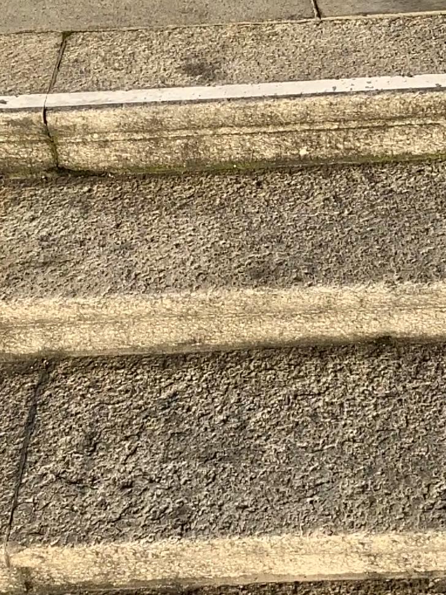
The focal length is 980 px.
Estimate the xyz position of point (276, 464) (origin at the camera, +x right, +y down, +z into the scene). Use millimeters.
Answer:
(68, 214, 1285)

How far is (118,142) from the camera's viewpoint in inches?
62.1

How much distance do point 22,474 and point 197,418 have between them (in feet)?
0.80

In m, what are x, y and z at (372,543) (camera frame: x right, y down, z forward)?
(0.18, 0.29, 1.20)

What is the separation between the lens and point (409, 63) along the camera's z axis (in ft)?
5.30

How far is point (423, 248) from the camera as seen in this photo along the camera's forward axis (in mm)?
1421

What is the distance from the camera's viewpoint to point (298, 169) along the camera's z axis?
5.30 ft

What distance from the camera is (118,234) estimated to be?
4.88ft

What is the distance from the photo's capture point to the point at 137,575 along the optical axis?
1.26 m

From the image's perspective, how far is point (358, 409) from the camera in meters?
1.36

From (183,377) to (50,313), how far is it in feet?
0.70

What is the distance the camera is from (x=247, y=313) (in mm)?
1400

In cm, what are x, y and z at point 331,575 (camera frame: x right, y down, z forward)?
(14, 35, 127)

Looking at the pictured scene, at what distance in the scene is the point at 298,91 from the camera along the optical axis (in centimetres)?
153
